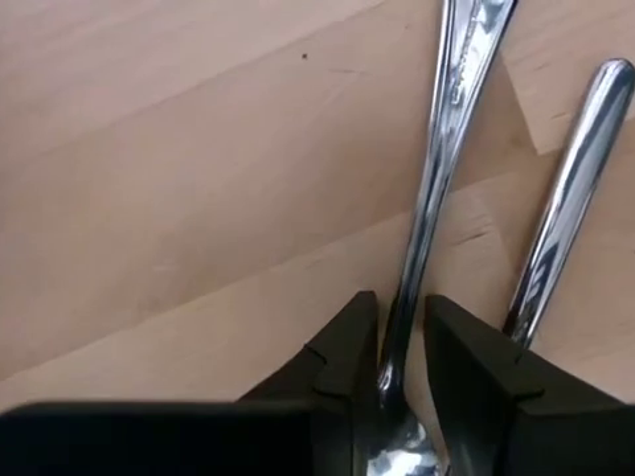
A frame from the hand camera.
1. Suppose a calibration error shifted a marker from the slim silver utensil located at <466, 31> to the slim shiny handle located at <605, 106>. In which direction is the shift, right or left?
right
2. When a scanner sweeps this picture from top to bottom, does it reach the slim shiny handle located at <605, 106> earlier than the slim silver utensil located at <466, 31>?
no
3. Using screen coordinates where y increases downward, is the dy needed to move a cursor from the slim silver utensil located at <466, 31> to the slim shiny handle located at <605, 106> positive or negative?
positive
4. If the slim shiny handle located at <605, 106> and the slim silver utensil located at <466, 31> traded places, would the slim silver utensil located at <466, 31> end up to the left or right of the slim shiny handle located at <605, 106>?
right
